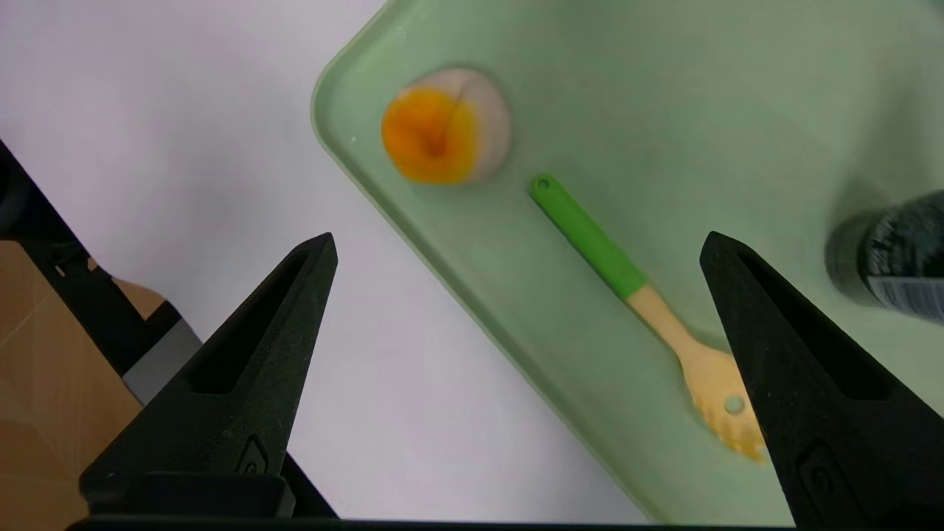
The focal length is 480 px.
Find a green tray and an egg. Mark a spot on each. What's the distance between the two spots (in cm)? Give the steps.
Green tray: pixel (729, 116), depth ≈ 24.2 cm
Egg: pixel (447, 119), depth ≈ 22.8 cm
Difference in the image plane ≈ 14.2 cm
Depth difference = 24.2 - 22.8 = 1.4 cm
Distance = sqrt(difference in the image plane^2 + depth difference^2) = sqrt(14.2^2 + 1.4^2) = 14.3 cm
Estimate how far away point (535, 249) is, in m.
0.26
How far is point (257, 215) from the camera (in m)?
0.29
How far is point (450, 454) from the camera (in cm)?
26.9
